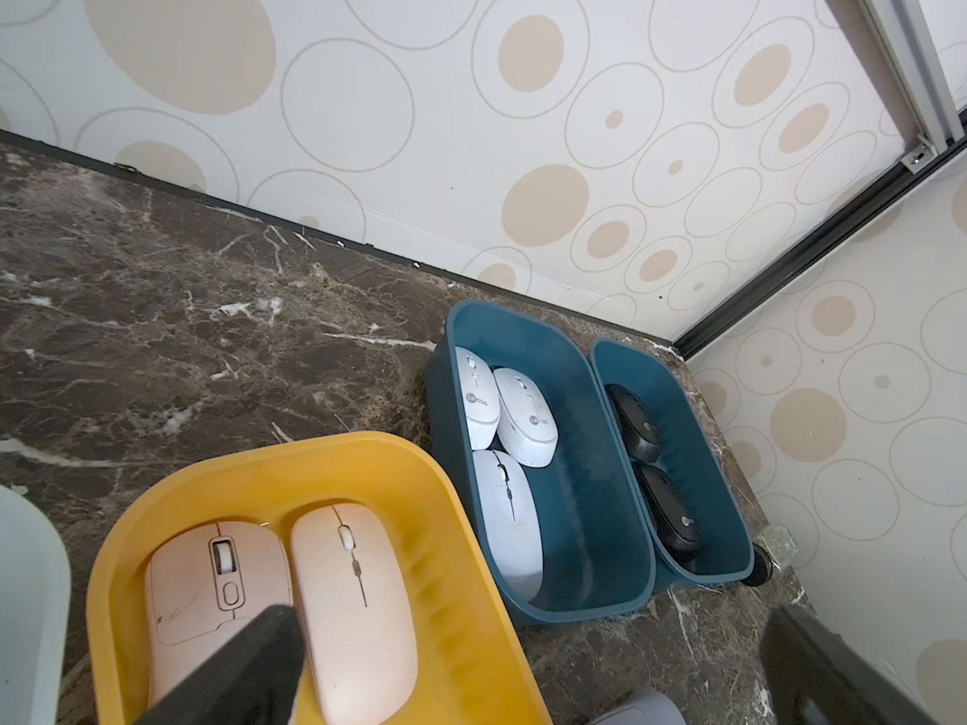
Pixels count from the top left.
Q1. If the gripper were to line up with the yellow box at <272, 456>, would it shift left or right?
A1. left

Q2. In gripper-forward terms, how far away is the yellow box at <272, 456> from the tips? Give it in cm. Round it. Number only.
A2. 12

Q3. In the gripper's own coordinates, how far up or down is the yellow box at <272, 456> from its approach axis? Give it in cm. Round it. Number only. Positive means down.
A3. 5

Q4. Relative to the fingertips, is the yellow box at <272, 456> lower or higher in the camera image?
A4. higher

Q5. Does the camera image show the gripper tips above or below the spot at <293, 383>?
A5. below

